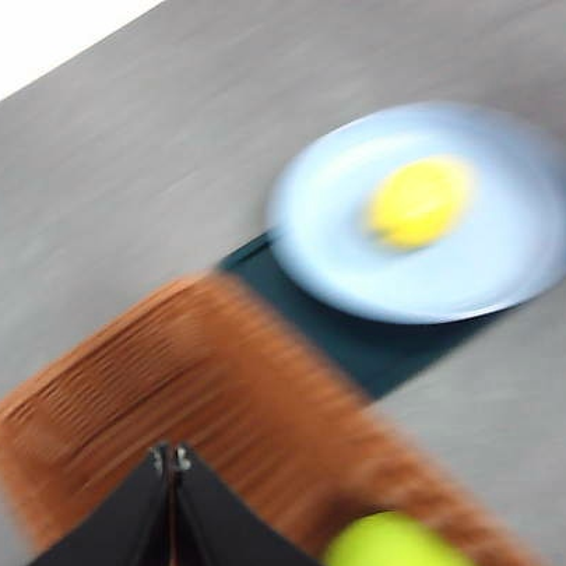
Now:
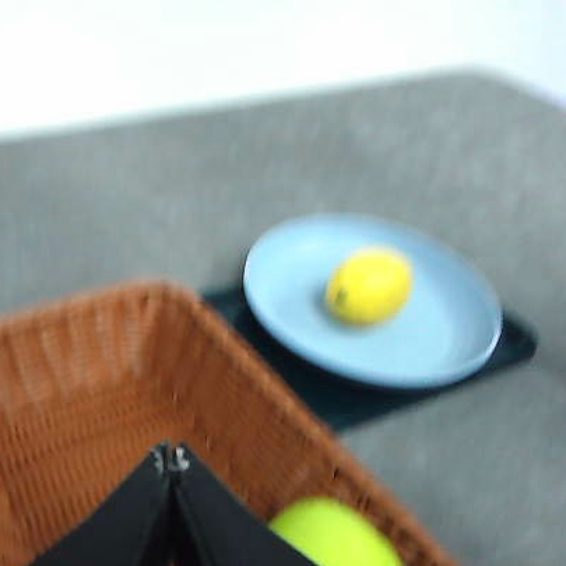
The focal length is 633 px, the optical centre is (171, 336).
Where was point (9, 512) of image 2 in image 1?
hidden
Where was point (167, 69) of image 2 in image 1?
out of view
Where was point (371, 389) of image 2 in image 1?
[433, 321]
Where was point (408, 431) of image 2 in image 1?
[478, 363]
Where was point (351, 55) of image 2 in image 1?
out of view
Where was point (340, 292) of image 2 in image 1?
[385, 220]
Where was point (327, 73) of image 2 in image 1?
out of view
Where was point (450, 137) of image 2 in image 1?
out of view
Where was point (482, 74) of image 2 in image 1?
out of view
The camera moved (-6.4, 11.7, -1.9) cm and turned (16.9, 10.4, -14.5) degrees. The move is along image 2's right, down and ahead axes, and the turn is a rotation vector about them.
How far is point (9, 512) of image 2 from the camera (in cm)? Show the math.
In image 1: hidden, so can't triangulate
Depth by eye ≈ 34.9 cm
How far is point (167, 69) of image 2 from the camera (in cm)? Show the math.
In image 1: out of view, so can't triangulate
Depth by eye ≈ 81.5 cm
